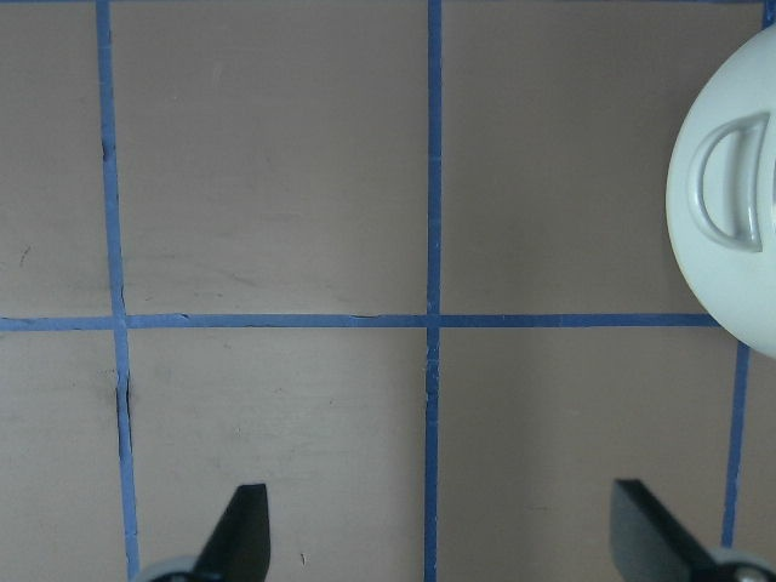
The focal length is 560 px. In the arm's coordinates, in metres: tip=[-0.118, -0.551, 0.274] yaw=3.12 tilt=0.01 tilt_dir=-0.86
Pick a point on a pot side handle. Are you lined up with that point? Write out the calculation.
Pot side handle: at (728, 201)
Spot straight below the gripper: (410, 333)
Error right in the picture ≈ 0.176 m
Error up in the picture ≈ 0.092 m
Picture right, in the arm's axes = (cos(yaw), sin(yaw)) = (cos(3.12), sin(3.12)) = (-1.000, 0.022)
Picture up, in the arm's axes = (-sin(yaw), cos(yaw)) = (-0.022, -1.000)
Move = error right × picture right + error up × picture up = 0.176 × (-1.000, 0.022) + 0.092 × (-0.022, -1.000) = (-0.178, -0.088) m
New position = tip + move = (-0.118, -0.551) + (-0.178, -0.088) = (-0.296, -0.639) m
Distance to move = √((-0.178)² + (-0.088)²) = 0.199 m
Lined up (within 0.02 m)? 0.199 ≥ 0.02, so no
